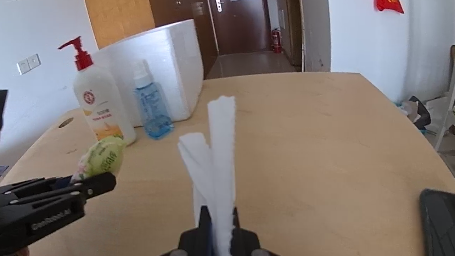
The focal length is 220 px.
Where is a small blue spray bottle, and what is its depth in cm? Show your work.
Position in the image: (157, 124)
Edges: (137, 103), (162, 95)
Apparent size = √((162 − 137)² + (103 − 95)²) = 26 px
Real size ≈ 3.9 cm
Depth = focal length × real size / apparent size = 220 × 3.9 / 26 = 33.0 cm
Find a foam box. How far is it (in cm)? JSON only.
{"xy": [169, 49], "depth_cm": 29.2}
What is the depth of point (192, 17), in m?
2.29
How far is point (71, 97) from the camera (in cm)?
129.4
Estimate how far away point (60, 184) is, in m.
0.17
